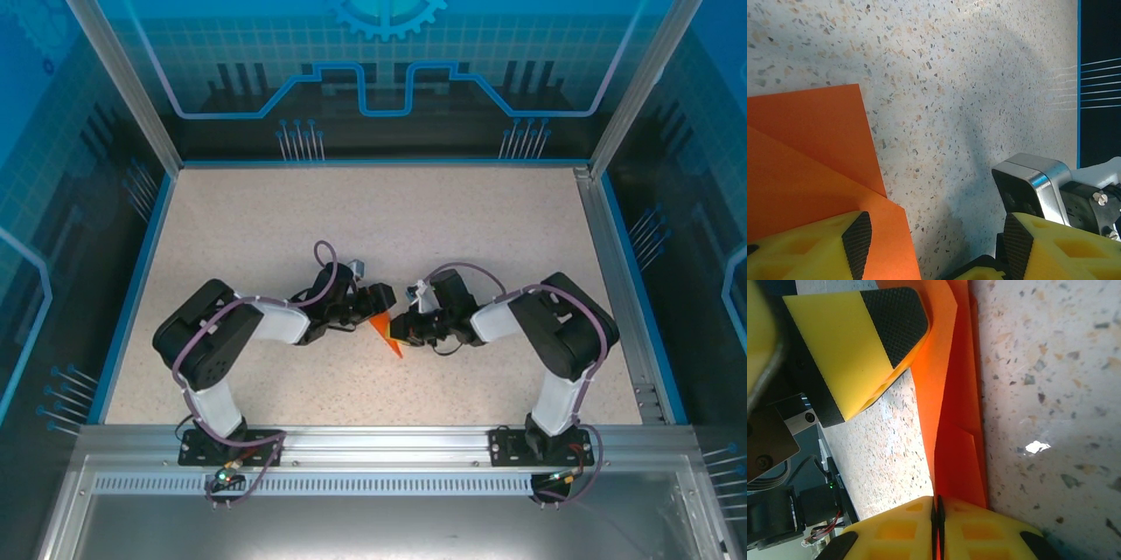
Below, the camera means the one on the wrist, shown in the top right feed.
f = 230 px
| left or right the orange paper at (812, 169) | left |
